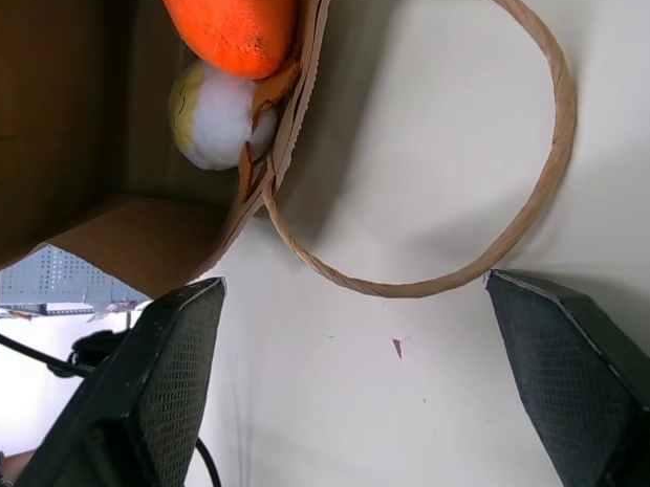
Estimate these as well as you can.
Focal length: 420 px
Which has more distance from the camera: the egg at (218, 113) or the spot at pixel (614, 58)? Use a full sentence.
Ranking the spot at pixel (614, 58) and the egg at (218, 113) by depth, the farther comes out as the egg at (218, 113).
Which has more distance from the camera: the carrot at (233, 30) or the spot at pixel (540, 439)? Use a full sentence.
Ranking the spot at pixel (540, 439) and the carrot at (233, 30) by depth, the farther comes out as the carrot at (233, 30).
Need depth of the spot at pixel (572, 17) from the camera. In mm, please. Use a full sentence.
The spot at pixel (572, 17) is at a depth of 94 mm.
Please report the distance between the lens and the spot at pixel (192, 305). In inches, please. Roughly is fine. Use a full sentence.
Measured from the camera, the spot at pixel (192, 305) is 3 in away.
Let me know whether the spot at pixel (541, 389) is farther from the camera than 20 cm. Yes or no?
No.
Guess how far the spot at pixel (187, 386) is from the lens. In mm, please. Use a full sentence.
The distance between the lens and the spot at pixel (187, 386) is 74 mm.
